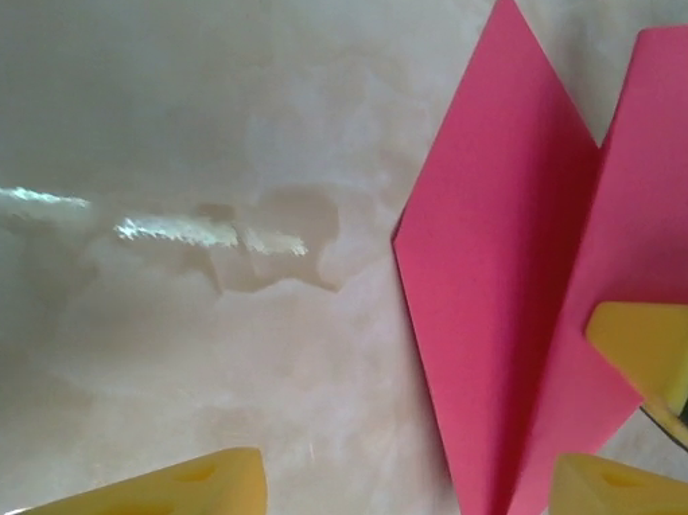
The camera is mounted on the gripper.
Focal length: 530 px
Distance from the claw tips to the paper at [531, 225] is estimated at 0.13 m.
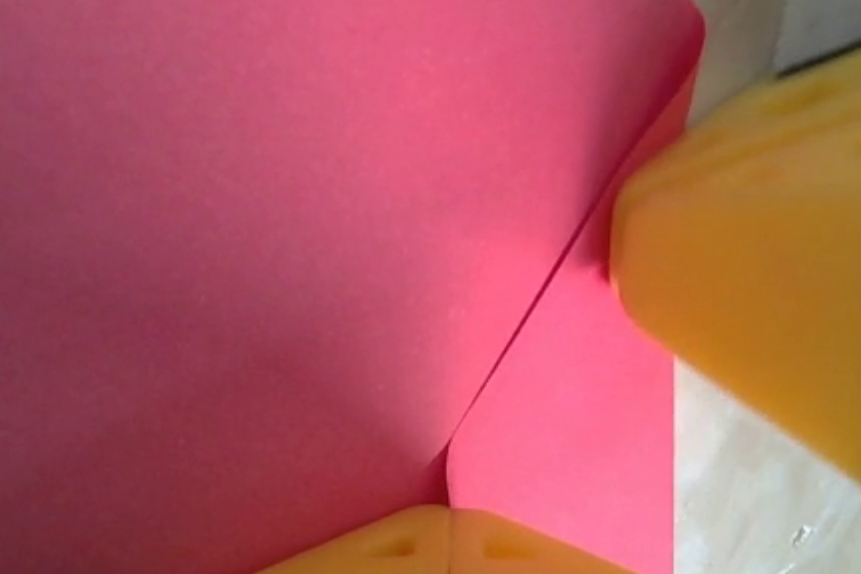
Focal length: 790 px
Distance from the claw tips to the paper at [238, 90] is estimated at 0.06 m.
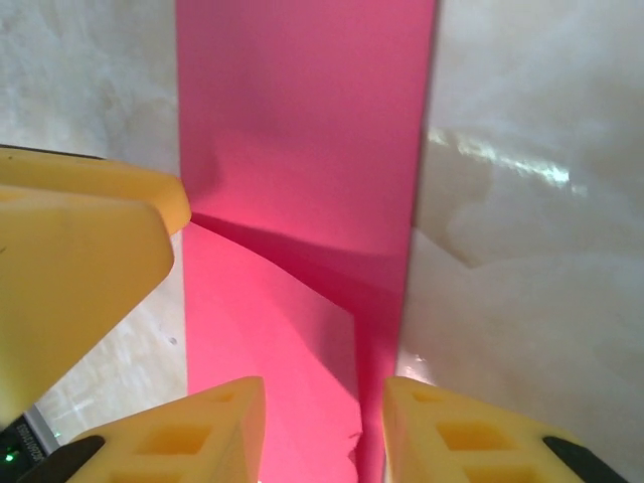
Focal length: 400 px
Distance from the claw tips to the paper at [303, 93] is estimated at 0.08 m.
